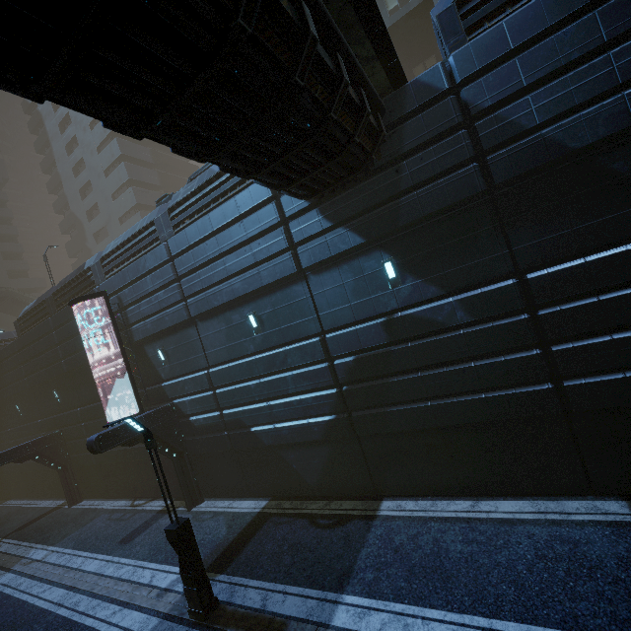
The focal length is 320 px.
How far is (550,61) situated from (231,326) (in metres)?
12.3

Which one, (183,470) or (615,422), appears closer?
(615,422)

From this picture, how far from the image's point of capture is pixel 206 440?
14391 mm

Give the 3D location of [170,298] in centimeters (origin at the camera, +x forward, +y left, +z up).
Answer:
(1425, 657, 78)

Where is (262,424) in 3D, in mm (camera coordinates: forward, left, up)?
(12805, 2141, -4422)

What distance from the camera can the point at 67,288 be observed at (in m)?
19.0

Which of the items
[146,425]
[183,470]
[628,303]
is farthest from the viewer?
[183,470]

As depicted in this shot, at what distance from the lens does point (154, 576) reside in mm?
10656

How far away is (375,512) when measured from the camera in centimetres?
1024

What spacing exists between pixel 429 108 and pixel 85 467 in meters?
26.7

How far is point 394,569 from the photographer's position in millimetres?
7859

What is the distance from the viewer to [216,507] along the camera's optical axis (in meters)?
14.1

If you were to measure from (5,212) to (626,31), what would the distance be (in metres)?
72.9

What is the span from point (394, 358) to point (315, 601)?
6501 mm

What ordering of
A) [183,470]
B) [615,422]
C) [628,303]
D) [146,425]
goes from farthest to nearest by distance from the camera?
[183,470], [146,425], [615,422], [628,303]

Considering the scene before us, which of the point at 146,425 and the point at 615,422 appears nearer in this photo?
the point at 615,422

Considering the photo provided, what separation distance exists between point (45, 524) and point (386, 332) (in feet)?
77.7

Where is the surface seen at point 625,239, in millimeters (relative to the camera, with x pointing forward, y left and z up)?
(7320, -7194, 1773)

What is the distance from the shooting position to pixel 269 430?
12562 millimetres

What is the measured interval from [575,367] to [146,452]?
61.5 feet

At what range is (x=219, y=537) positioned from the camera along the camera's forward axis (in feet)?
38.2

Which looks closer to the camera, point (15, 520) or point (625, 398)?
point (625, 398)

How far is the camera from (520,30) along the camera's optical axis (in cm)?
737
